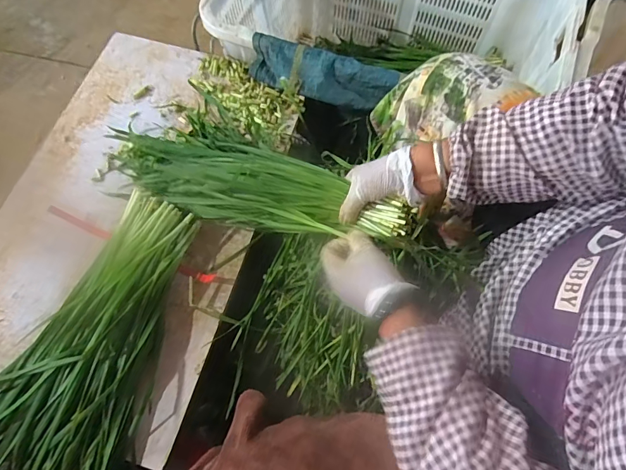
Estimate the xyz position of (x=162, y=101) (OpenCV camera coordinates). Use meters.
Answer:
(-0.274, -0.244, 0.719)

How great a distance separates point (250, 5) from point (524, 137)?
705 millimetres

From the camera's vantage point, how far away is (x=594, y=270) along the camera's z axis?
335 mm

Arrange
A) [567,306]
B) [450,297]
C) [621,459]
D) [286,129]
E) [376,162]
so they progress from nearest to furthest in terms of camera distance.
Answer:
[621,459], [567,306], [376,162], [450,297], [286,129]

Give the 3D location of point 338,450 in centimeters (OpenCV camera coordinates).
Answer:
(2.4, 20.4, 37.4)

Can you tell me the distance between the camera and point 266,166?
56.1 centimetres

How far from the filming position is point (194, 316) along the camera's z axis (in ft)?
1.928

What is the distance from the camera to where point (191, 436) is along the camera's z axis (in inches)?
27.28

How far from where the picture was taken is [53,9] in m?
1.234

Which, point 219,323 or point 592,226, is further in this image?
point 219,323

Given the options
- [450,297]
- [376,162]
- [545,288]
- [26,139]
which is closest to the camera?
[545,288]

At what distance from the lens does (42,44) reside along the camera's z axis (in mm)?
1183

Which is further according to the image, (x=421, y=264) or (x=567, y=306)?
(x=421, y=264)

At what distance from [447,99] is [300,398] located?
1.691 feet

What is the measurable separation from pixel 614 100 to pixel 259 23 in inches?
31.35

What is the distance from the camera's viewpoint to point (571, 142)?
0.380 meters

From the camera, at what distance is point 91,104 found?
717 millimetres

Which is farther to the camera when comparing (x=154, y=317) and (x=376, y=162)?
(x=154, y=317)

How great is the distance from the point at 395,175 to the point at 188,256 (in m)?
0.341

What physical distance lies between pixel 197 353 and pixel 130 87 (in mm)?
503

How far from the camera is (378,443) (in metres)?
0.395

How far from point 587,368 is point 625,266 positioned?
7.3cm

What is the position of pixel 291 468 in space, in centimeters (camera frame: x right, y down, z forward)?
(-1.9, 20.7, 35.0)
